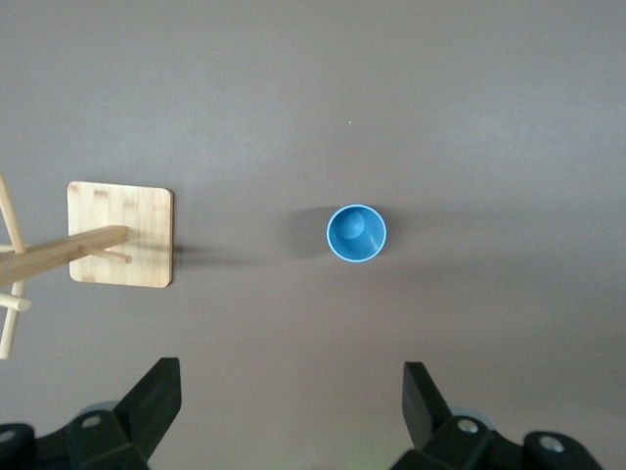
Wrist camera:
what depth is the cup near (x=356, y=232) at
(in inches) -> Approximately 24.0 in.
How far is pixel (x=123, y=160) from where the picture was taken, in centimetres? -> Close to 58.8 cm.
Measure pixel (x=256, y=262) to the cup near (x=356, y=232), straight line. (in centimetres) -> 16.9 cm
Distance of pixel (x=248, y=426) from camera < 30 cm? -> No
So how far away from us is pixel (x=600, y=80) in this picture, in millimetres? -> The depth is 581 mm.
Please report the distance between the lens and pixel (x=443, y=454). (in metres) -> 0.094 m, roughly.
